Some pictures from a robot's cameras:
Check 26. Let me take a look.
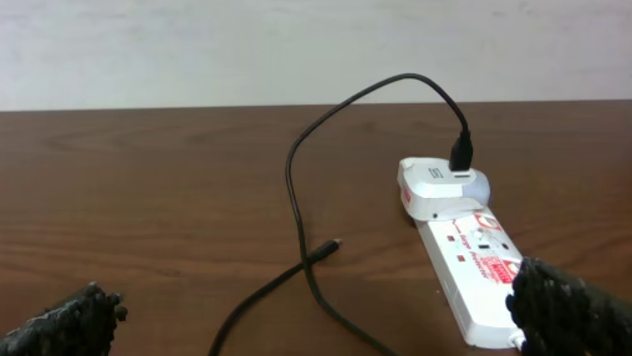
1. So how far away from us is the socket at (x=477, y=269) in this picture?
Approximately 0.297 meters
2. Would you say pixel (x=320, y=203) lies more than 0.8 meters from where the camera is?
No
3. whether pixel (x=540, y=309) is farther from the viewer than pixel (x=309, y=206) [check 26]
No
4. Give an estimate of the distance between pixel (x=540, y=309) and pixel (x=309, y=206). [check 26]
Approximately 0.321 meters
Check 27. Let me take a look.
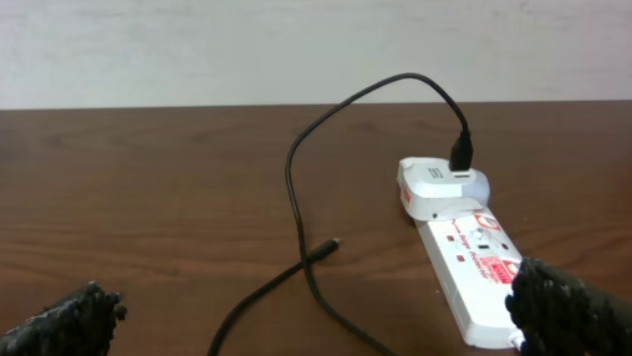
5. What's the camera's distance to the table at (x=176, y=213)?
Approximately 0.388 meters
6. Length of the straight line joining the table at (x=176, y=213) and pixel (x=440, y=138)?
Approximately 0.334 meters
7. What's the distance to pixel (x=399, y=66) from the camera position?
Approximately 0.581 meters
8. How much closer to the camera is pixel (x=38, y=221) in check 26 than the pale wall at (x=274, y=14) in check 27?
0.159 meters
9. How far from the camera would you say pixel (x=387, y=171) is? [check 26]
Approximately 0.457 meters
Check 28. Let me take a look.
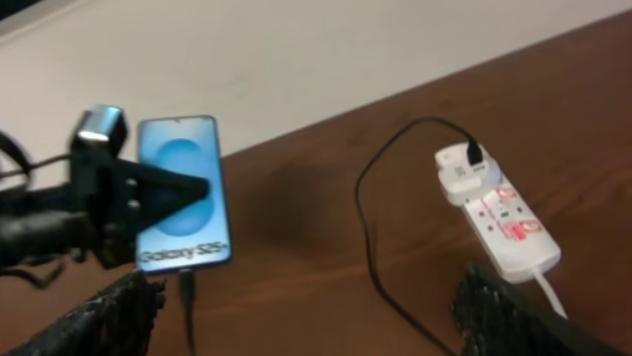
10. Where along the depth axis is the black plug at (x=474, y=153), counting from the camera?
Approximately 0.491 meters
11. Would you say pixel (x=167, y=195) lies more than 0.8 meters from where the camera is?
No
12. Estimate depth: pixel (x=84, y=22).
Approximately 0.590 meters
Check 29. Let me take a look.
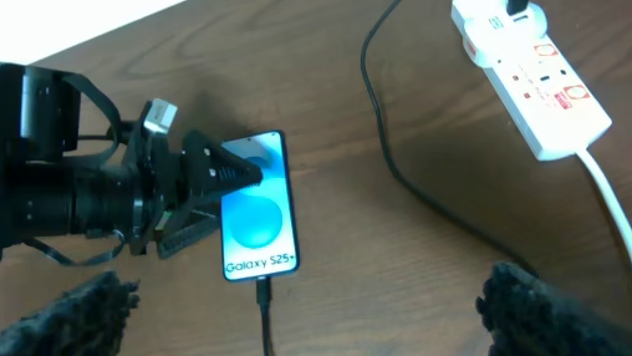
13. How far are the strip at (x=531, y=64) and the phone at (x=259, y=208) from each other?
Approximately 0.300 meters
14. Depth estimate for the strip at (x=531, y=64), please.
Approximately 0.389 meters
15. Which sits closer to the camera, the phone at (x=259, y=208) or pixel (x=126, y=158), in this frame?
Pixel (x=126, y=158)
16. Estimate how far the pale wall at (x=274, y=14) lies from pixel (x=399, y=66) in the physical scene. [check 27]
Approximately 0.193 meters
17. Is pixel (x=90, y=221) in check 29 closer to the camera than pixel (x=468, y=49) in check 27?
Yes
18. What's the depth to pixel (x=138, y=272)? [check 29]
Approximately 0.438 meters
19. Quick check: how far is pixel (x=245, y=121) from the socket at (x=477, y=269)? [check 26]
Approximately 0.367 meters
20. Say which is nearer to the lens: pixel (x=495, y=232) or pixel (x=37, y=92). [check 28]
Pixel (x=495, y=232)
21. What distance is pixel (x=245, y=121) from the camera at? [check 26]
Approximately 0.558 meters
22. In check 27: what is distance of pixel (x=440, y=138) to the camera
Approximately 0.520 meters
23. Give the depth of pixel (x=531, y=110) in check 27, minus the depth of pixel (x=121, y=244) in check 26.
0.242 meters
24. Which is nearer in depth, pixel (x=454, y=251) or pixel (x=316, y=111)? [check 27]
Pixel (x=454, y=251)
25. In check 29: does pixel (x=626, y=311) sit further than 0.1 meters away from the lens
Yes
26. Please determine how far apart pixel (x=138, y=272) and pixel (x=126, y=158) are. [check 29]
Approximately 0.156 meters
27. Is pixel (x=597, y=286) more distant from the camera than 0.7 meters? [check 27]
No
